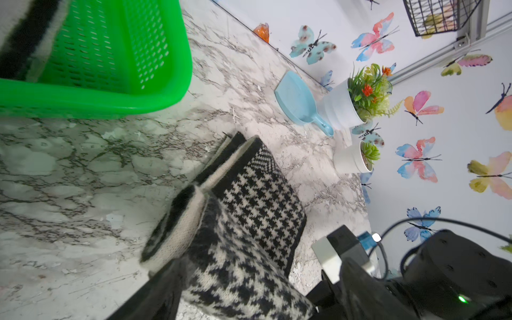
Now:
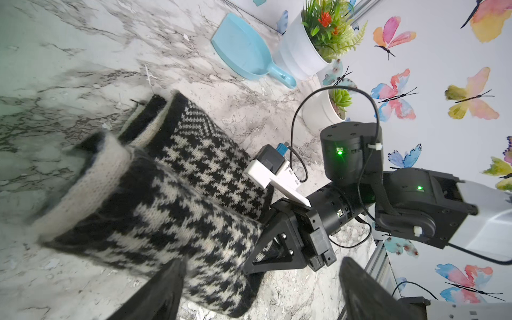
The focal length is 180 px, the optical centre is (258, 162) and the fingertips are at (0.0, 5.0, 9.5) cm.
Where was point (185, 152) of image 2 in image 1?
[251, 181]
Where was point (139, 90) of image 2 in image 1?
[228, 125]
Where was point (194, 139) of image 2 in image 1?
[260, 172]
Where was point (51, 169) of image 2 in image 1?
[177, 173]
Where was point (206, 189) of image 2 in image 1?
[259, 212]
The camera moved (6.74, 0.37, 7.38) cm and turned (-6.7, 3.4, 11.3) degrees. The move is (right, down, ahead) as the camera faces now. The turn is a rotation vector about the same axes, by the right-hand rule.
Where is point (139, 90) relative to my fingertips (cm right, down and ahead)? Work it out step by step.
Same point in image 1: (228, 125)
Lens distortion: small
Corrected for the turn = (228, 125) rotated by (6.7, -3.4, -11.3) degrees = (207, 110)
Parallax in x = 207 − 139 = 68 px
Pixels from centre = 207 − 258 = -51 px
Depth = (focal length × move right − pixels from centre × move ahead) / parallax = (180 × 6.74 − (-51) × 7.38) / 68 = (1213.2 − (-376.38)) / 68 = 1589.58 / 68 = 23.4 cm
Right of the camera ≈ -15.5 cm
Down from the camera ≈ -8.9 cm
From the fingertips = (right, down, depth) − fingertips = (-15.5, -8.9, 23.4) − (0.0, 5.0, 9.5) = (-15.5, -13.9, 13.9) cm
Between the fingers? no
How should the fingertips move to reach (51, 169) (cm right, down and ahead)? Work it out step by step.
Same point in image 1: (177, 173)
Lens distortion: small
Corrected for the turn = (177, 173) rotated by (6.7, -3.4, -11.3) degrees = (166, 169)
Parallax in x = 166 − 51 = 115 px
Pixels from centre = 166 − 258 = -92 px
Depth = (focal length × move right − pixels from centre × move ahead) / parallax = (180 × 6.74 − (-92) × 7.38) / 115 = (1213.2 − (-678.96)) / 115 = 1892.16 / 115 = 16.5 cm
Right of the camera ≈ -19.1 cm
Down from the camera ≈ 0.5 cm
From the fingertips = (right, down, depth) − fingertips = (-19.1, 0.5, 16.5) − (0.0, 5.0, 9.5) = (-19.1, -4.5, 7.0) cm
Between the fingers? no
